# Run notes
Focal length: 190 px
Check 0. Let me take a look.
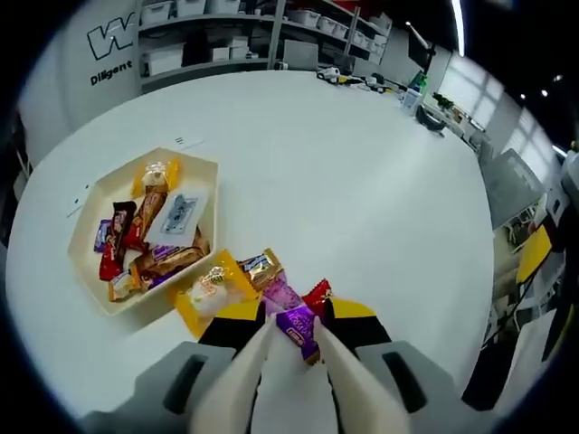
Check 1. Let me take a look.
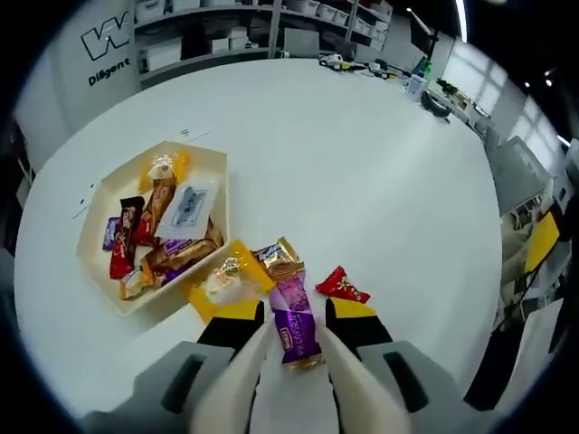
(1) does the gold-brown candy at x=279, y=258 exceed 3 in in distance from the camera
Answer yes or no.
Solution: yes
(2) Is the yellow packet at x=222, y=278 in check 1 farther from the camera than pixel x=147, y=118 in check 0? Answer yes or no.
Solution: no
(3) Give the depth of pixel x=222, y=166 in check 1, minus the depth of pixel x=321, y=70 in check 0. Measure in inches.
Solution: -28.9
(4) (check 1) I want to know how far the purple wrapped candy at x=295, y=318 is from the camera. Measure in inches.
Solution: 5.0
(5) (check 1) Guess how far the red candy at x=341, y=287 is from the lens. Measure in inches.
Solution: 6.0
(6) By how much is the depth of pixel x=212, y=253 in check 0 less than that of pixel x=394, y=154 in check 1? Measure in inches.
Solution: 6.7
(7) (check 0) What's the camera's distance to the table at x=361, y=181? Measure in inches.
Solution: 10.9
